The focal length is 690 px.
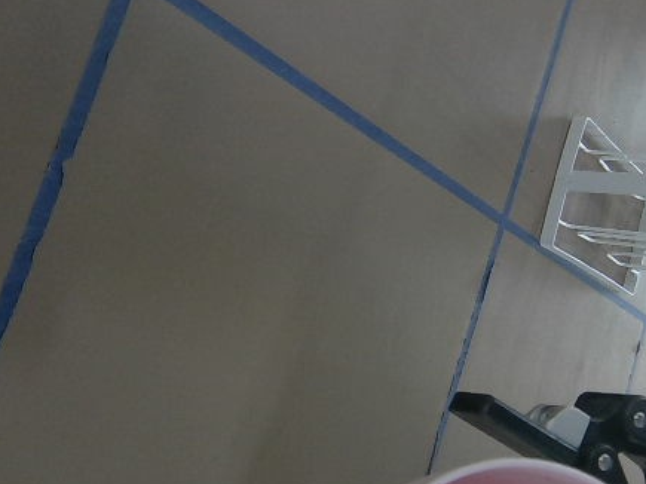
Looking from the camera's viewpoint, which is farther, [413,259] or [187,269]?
[413,259]

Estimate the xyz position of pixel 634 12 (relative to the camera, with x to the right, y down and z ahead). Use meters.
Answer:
(0.328, -0.241, 0.740)

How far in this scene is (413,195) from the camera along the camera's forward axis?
518 mm

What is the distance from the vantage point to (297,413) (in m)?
0.46

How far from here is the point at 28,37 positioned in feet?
1.01

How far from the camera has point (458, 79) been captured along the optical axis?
0.54 m

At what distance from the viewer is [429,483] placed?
0.665ft

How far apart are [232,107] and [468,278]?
283mm

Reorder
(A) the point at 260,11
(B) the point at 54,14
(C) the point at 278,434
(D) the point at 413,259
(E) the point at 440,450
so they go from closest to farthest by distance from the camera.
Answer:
(B) the point at 54,14 < (A) the point at 260,11 < (C) the point at 278,434 < (D) the point at 413,259 < (E) the point at 440,450

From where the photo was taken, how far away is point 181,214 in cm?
37.5

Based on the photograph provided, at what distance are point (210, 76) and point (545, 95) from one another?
1.217 ft

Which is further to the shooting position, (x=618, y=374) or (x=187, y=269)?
(x=618, y=374)

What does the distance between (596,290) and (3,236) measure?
2.117 feet

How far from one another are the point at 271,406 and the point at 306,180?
0.15m

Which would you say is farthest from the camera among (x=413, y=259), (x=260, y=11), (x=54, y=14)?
(x=413, y=259)

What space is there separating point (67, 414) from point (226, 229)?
0.13m

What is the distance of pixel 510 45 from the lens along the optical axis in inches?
22.94

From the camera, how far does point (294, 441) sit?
462mm

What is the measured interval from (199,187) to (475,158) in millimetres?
272

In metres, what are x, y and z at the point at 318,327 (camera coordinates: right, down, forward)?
(-0.003, 0.058, 0.464)

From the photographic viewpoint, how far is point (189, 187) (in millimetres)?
376

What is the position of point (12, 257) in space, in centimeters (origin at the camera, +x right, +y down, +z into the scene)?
(-14.2, 0.7, 31.4)

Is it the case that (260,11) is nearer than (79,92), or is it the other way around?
(79,92)
